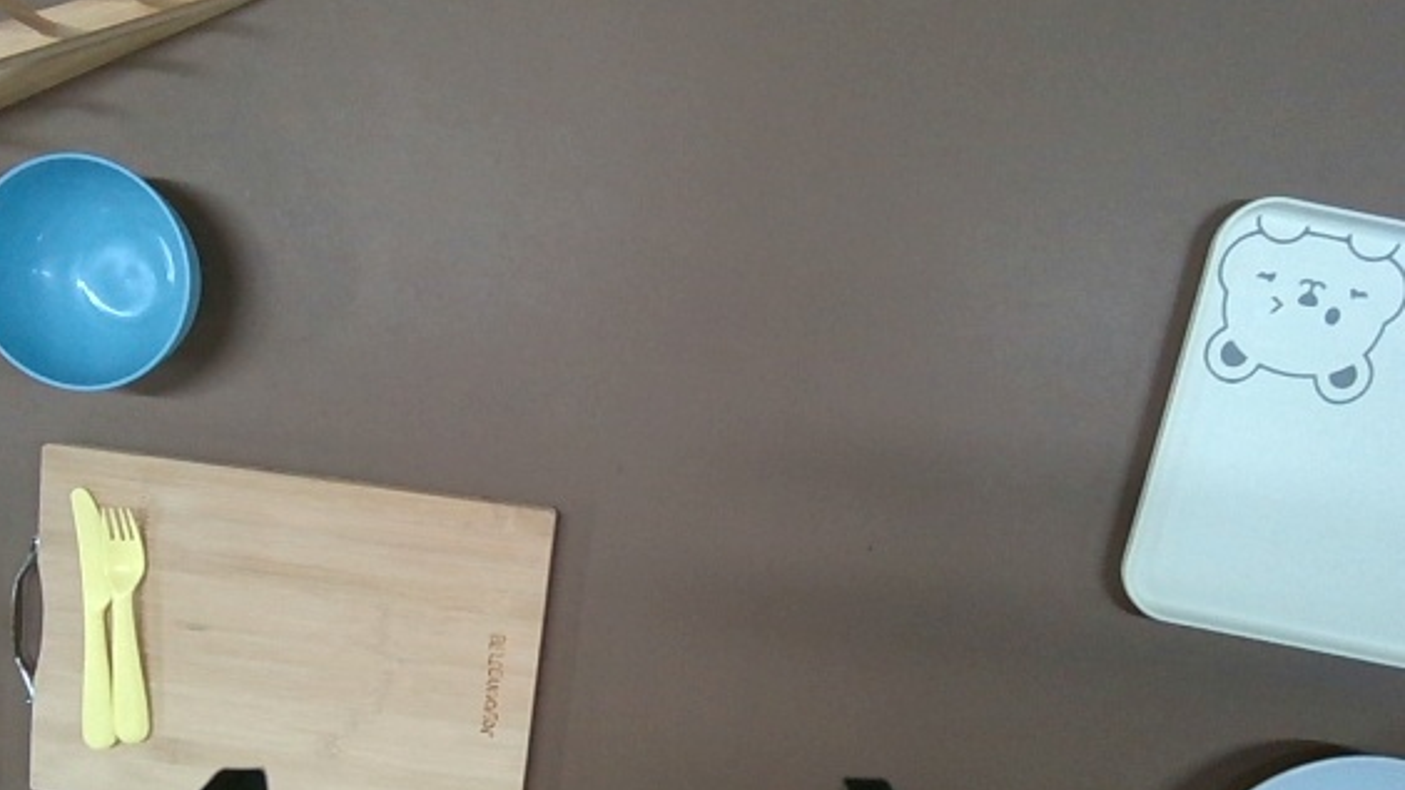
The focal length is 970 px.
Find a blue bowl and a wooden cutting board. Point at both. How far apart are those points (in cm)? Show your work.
Blue bowl: at (85, 280), depth ≈ 59.2 cm
Wooden cutting board: at (340, 629), depth ≈ 62.1 cm
Offset in the image plane ≈ 26.6 cm
Depth offset = 62.1 - 59.2 = 2.9 cm
Straight-line distance = √(offset in the image plane² + depth offset²) = √(26.6² + 2.9²) = 26.8 cm
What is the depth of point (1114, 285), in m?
0.591
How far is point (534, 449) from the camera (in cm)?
61.4
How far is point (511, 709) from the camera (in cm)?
62.7
